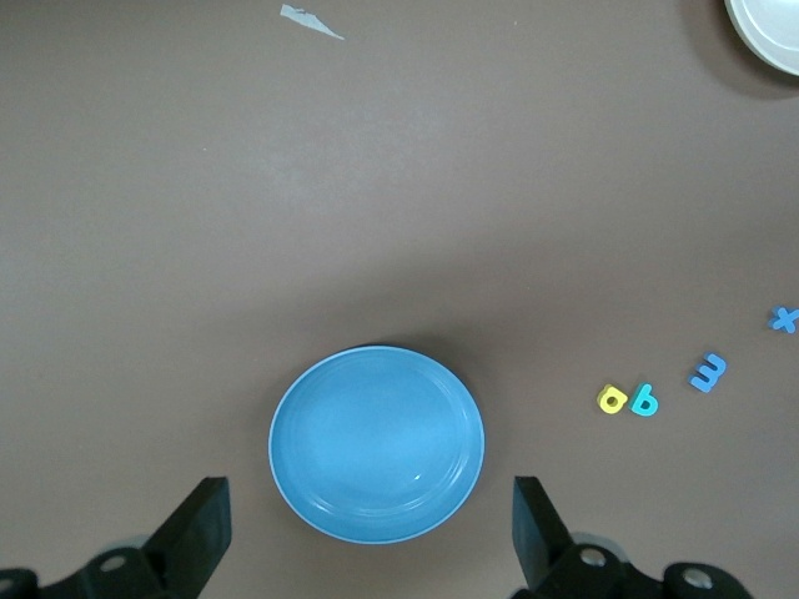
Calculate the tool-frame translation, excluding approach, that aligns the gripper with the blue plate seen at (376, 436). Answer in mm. 16 millimeters left and 89 millimeters down.
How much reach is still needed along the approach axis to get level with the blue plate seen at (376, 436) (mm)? 291 millimeters.
